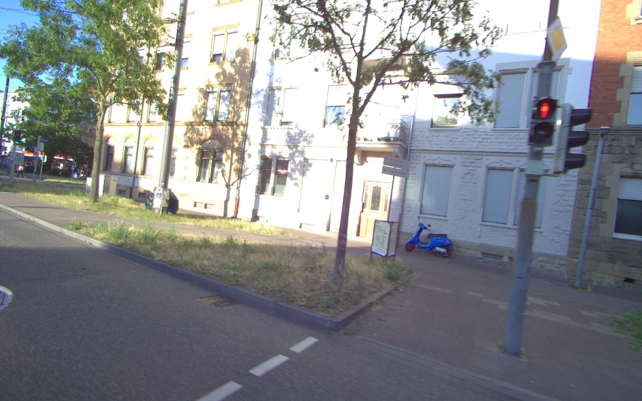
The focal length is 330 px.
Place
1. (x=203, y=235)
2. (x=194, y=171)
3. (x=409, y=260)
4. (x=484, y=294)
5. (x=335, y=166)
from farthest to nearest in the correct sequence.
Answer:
(x=194, y=171) > (x=335, y=166) > (x=409, y=260) > (x=203, y=235) > (x=484, y=294)

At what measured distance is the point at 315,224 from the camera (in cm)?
1599

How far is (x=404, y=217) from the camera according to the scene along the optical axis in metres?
14.0

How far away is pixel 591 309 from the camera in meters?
7.14

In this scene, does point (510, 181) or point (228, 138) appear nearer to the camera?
point (510, 181)

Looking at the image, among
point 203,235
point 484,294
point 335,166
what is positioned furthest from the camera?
point 335,166

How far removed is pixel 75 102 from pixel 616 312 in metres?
65.3

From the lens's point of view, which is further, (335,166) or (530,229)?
(335,166)

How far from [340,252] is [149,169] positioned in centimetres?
2124

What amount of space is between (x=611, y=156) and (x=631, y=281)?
3.98 m

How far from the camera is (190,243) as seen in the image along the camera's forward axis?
314 inches

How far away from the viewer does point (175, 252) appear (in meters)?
7.04

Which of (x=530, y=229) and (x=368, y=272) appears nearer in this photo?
(x=530, y=229)

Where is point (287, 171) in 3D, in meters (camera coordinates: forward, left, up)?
(17.22, 1.85, 1.88)

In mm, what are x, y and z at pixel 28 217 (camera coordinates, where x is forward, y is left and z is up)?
(9690, 8639, -226)

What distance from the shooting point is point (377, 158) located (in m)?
14.7

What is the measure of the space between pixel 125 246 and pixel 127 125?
66.7ft

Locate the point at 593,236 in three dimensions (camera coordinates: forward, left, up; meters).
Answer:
(11.00, -9.05, -0.88)

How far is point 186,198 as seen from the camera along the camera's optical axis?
794 inches

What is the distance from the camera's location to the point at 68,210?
11.7m

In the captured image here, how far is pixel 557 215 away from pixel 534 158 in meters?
9.17

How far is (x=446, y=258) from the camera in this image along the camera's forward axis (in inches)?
487

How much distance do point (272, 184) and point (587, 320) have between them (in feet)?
45.9
